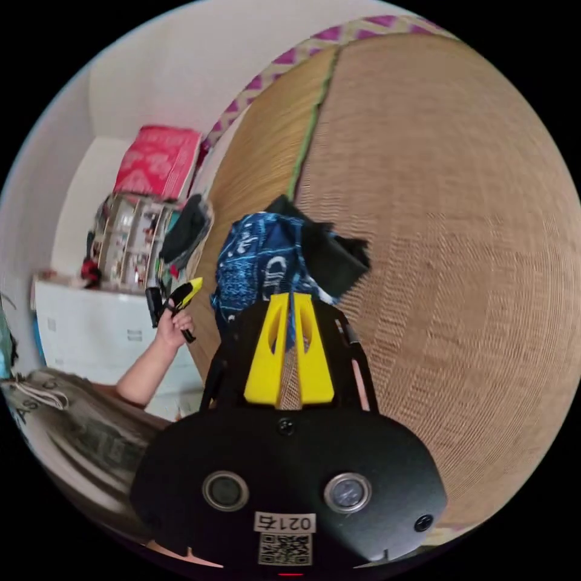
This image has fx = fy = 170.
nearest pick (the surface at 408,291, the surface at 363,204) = The surface at 408,291
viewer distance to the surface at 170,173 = 1.341 m
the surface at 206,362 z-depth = 0.588 m
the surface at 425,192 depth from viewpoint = 0.156 m
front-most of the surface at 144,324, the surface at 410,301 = The surface at 410,301
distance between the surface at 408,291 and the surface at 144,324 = 2.147 m
